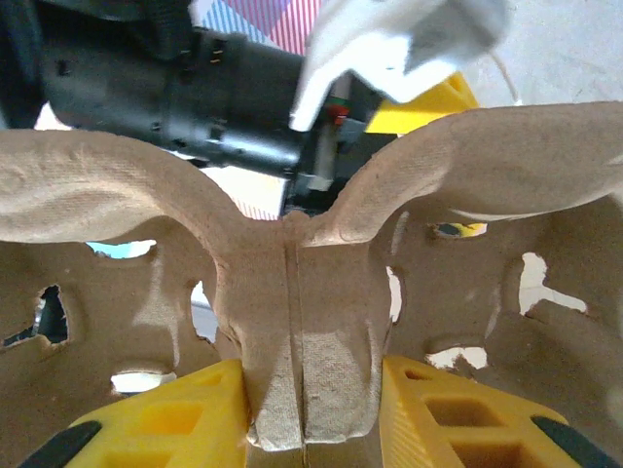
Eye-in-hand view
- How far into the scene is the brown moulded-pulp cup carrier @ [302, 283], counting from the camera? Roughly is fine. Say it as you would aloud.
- three inches
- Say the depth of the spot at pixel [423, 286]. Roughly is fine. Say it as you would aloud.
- four inches
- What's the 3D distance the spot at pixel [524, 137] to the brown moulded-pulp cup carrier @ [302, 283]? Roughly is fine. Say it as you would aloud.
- two inches
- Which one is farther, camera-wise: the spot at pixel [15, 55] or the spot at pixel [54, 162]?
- the spot at pixel [15, 55]
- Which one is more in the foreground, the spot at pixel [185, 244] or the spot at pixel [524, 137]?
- the spot at pixel [524, 137]
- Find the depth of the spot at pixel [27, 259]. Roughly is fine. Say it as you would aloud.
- four inches
